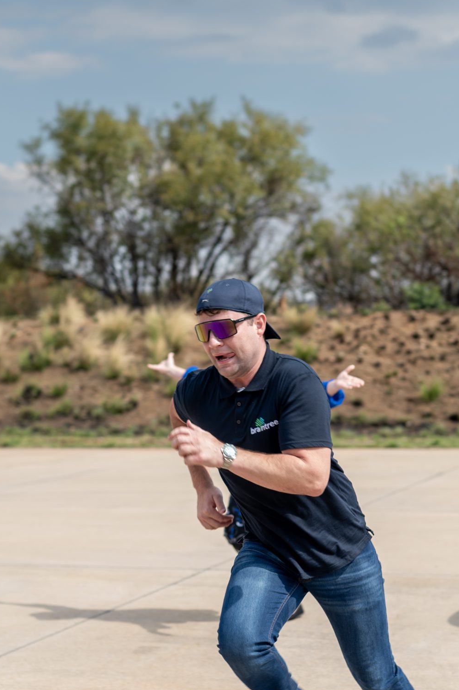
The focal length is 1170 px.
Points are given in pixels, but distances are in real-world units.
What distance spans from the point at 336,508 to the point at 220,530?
260 inches

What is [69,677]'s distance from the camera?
18.3ft

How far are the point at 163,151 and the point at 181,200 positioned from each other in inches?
90.6

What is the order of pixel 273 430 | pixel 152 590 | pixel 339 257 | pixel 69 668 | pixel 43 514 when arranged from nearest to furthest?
pixel 273 430
pixel 69 668
pixel 152 590
pixel 43 514
pixel 339 257

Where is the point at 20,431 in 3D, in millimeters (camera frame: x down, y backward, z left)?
(1686, -22751, 4077)

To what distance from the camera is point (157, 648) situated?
241 inches

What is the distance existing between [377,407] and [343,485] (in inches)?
758

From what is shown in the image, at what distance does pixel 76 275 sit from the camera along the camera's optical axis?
3960 cm

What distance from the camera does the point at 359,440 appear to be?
20254 millimetres

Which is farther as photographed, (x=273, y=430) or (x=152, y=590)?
(x=152, y=590)

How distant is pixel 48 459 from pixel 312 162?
80.8 feet

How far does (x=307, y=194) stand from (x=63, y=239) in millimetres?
8436

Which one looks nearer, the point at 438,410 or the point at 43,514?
the point at 43,514

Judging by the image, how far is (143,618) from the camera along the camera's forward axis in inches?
269

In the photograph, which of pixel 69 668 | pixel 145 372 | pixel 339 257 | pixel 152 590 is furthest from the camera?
pixel 339 257

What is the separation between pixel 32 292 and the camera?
160ft

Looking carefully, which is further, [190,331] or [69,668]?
[190,331]

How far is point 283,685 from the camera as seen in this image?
3.77m

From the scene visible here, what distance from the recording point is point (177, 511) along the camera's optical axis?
11.5 metres

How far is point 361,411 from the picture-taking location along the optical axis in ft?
75.1

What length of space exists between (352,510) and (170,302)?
112 feet

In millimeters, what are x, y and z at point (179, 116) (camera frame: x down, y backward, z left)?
(-7607, -39428, 1681)

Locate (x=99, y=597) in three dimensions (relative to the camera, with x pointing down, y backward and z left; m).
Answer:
(1.62, -7.45, 0.84)
